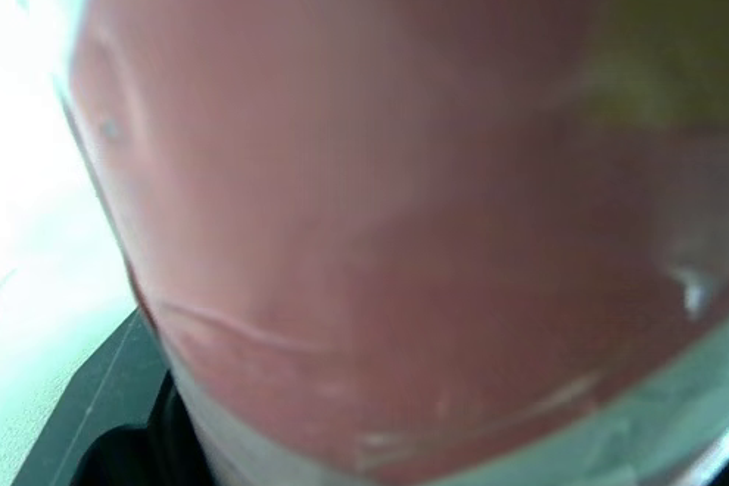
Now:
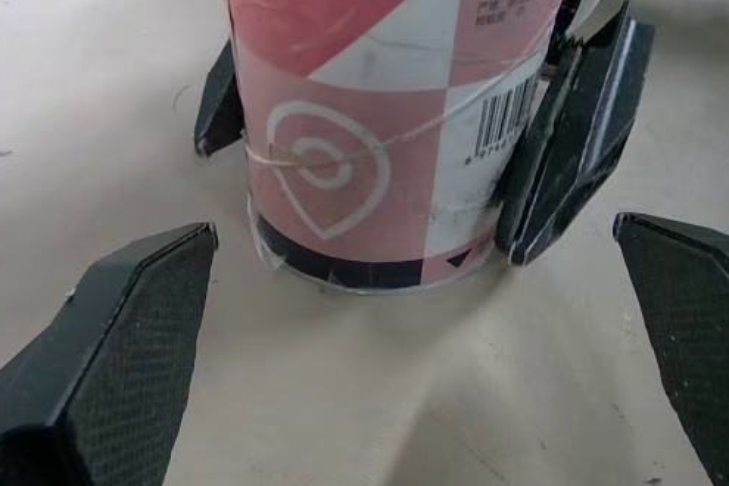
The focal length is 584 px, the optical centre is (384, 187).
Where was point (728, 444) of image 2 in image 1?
on the gripper
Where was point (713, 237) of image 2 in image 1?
on the gripper
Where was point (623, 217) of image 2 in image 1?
on the gripper
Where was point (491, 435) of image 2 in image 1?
out of view
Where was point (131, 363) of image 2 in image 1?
on the gripper
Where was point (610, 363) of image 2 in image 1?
out of view
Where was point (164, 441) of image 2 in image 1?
on the gripper
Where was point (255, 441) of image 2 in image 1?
out of view
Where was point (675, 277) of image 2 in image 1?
on the gripper
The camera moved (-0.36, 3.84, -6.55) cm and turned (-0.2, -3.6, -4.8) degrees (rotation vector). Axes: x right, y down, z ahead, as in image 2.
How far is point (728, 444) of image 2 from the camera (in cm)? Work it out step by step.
In image 1: it moves with the camera, so can't triangulate
Depth by eye ≈ 7.2 cm
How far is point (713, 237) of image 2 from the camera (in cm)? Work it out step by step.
In image 1: it moves with the camera, so can't triangulate
Depth by eye ≈ 8.0 cm
